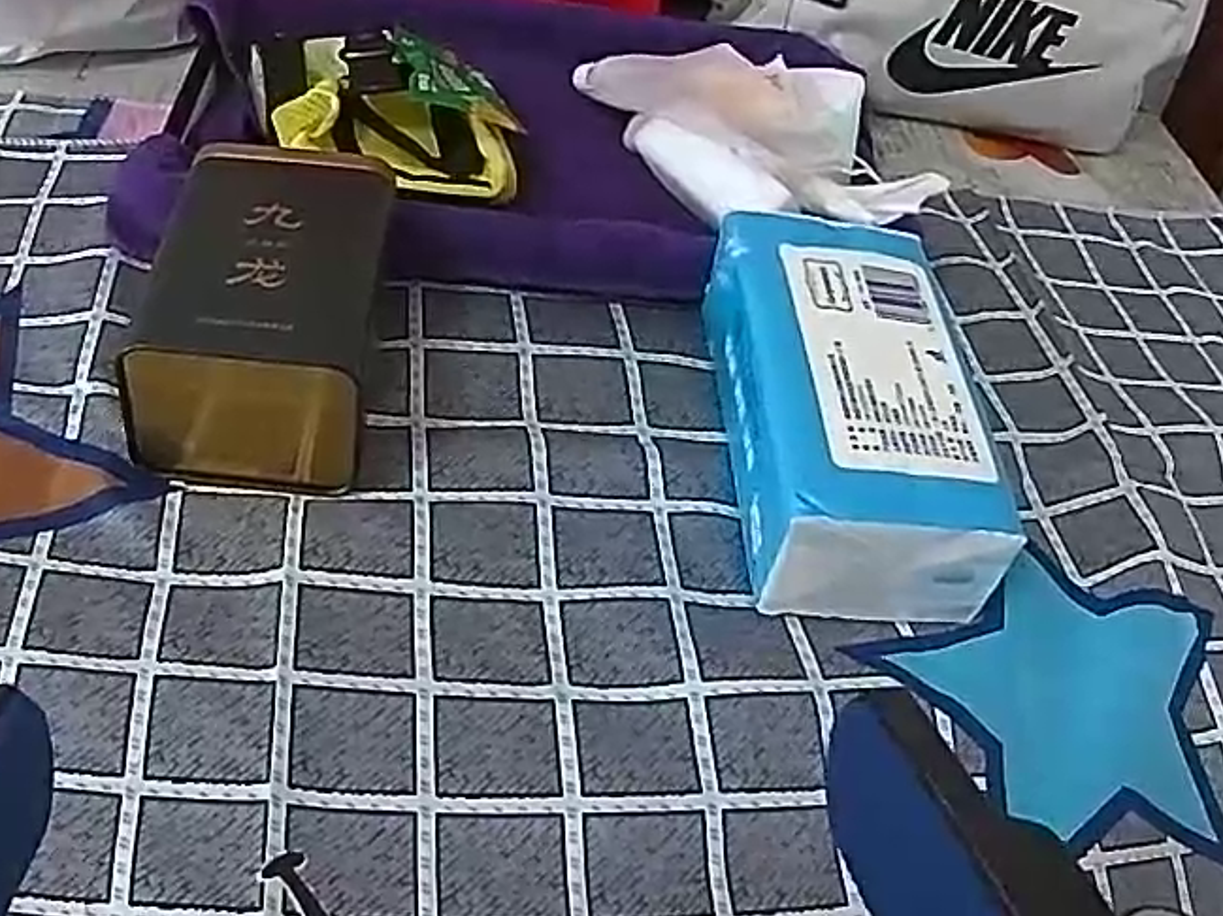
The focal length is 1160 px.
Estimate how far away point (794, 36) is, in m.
0.613
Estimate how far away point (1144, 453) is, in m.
0.448
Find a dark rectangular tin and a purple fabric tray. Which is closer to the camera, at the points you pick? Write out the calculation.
Dark rectangular tin: pixel (257, 306), depth ≈ 37.3 cm
Purple fabric tray: pixel (549, 230), depth ≈ 46.6 cm
Compare the depths: 37.3 < 46.6
Closer to the camera: dark rectangular tin
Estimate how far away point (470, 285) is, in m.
0.489
